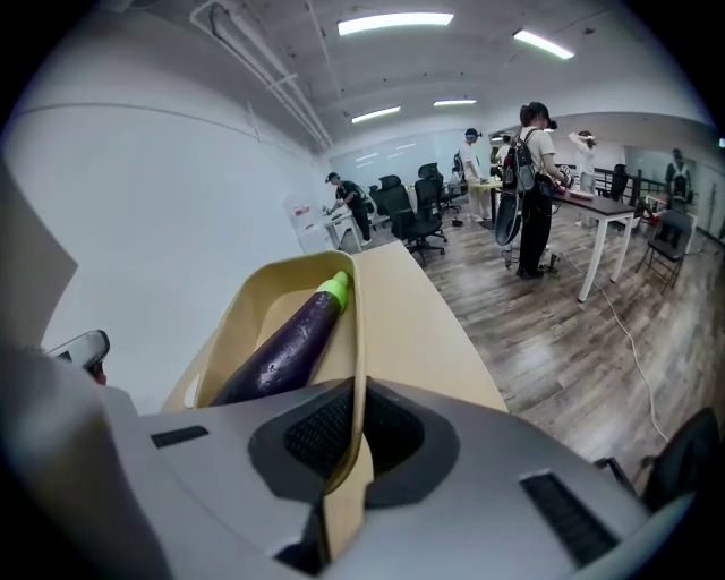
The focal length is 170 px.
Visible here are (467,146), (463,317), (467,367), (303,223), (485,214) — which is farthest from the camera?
(485,214)

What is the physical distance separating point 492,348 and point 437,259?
1.36 meters

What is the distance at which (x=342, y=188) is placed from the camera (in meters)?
2.84

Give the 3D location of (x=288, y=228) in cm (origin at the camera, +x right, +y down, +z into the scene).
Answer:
(-81.9, -70.0, 171.6)

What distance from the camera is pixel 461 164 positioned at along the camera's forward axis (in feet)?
7.88

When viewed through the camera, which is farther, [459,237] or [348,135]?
[348,135]

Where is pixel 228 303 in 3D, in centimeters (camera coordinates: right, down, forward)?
(-76.1, 6.1, 81.6)

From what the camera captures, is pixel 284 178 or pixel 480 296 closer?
pixel 480 296

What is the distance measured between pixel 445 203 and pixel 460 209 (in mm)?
397

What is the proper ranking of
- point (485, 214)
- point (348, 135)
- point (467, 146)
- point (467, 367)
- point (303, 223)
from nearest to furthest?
1. point (467, 367)
2. point (303, 223)
3. point (467, 146)
4. point (485, 214)
5. point (348, 135)

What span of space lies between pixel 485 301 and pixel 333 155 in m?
4.88

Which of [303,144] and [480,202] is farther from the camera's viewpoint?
[303,144]

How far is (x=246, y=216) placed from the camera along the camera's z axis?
1098mm

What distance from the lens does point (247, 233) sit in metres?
1.09

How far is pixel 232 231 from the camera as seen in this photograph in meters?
0.95

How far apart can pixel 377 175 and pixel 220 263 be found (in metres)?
4.66

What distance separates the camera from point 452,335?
11.82 inches

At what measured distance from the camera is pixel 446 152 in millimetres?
3718

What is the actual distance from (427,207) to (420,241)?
0.47 meters

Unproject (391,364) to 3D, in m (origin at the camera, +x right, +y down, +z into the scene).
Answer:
(0.051, 0.132, 0.297)

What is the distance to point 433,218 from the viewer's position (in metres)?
2.10

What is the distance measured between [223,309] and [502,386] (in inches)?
61.30

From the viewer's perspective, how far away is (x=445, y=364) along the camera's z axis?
0.26 metres
